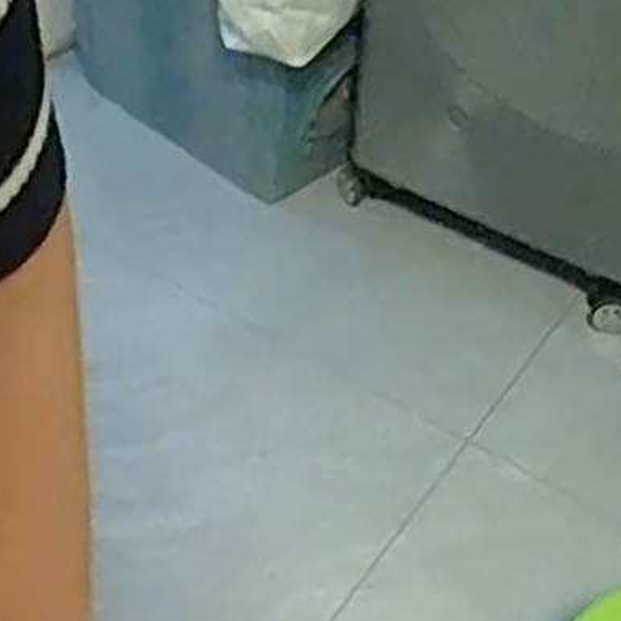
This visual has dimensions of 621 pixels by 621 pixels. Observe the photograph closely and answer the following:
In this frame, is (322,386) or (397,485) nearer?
(397,485)

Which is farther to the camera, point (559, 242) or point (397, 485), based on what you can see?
point (559, 242)

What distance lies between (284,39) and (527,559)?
2.325ft

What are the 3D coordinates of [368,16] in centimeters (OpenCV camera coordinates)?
(8.1, -40.3, 163.4)

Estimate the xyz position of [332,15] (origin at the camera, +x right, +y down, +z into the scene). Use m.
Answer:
(0.028, -0.374, 1.508)

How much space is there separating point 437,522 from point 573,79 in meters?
0.570

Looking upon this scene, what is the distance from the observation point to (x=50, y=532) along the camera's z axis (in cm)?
38.6

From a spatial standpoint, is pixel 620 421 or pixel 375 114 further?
pixel 375 114

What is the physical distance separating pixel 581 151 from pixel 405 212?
308 mm

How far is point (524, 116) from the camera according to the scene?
1.528m

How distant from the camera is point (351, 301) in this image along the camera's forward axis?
165.7 cm

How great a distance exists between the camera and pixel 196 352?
5.592 feet

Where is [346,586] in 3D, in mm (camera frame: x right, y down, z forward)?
(41, 306, 1342)

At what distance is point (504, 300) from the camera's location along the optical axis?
161.9cm

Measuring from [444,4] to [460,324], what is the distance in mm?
418

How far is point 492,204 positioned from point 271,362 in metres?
0.373

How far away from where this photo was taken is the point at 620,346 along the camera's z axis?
1.581m

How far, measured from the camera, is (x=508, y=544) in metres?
1.359

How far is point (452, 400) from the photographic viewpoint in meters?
1.508

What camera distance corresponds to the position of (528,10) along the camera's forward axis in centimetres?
146.6

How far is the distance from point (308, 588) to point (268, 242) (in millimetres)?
584
